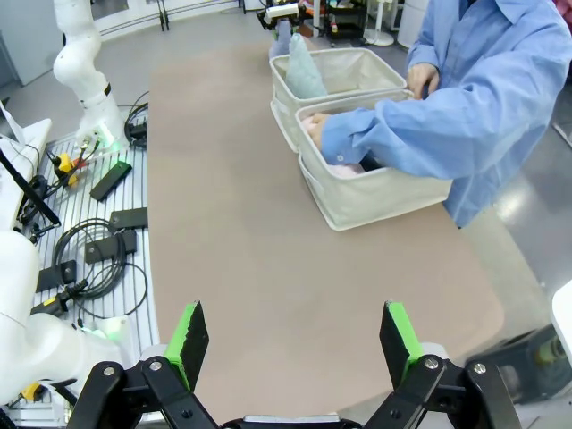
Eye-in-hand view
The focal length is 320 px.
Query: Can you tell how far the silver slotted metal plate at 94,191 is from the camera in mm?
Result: 857 mm
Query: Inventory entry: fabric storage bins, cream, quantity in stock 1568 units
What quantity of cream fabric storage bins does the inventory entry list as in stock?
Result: 1568 units
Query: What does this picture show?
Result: A person in a blue top reaches into a bin on a brown table, with white robot arms on the left and a black and green gripper in the foreground.
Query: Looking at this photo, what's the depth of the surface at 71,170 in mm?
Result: 863 mm
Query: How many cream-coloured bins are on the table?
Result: Two
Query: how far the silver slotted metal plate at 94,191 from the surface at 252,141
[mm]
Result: 517 mm
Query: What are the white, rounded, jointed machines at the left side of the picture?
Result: Robot arms
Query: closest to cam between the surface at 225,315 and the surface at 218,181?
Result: the surface at 225,315
